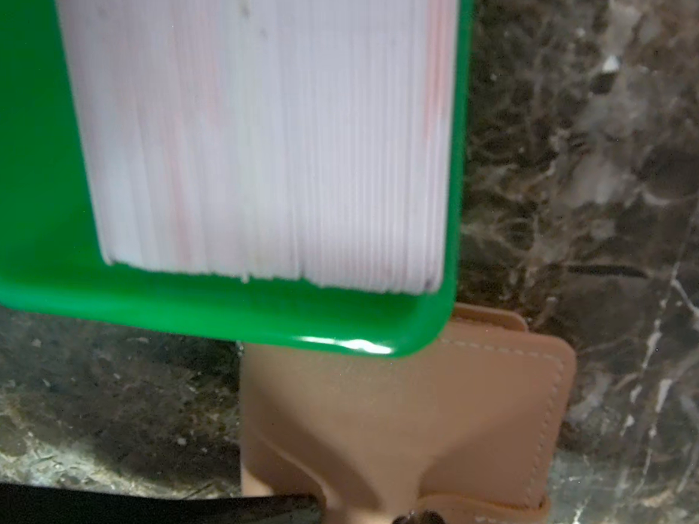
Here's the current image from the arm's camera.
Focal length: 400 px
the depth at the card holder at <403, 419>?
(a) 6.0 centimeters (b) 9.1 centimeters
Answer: b
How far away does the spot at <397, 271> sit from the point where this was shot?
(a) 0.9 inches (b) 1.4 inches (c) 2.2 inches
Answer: c
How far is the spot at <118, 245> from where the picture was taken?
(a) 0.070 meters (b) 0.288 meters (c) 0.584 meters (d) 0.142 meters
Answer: a
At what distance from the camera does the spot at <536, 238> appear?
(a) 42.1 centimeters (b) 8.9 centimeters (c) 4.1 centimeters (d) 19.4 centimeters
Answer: b
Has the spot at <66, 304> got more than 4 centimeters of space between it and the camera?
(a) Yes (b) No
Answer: a
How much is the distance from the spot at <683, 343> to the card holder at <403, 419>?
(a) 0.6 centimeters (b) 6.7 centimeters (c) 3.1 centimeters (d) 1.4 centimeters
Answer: b
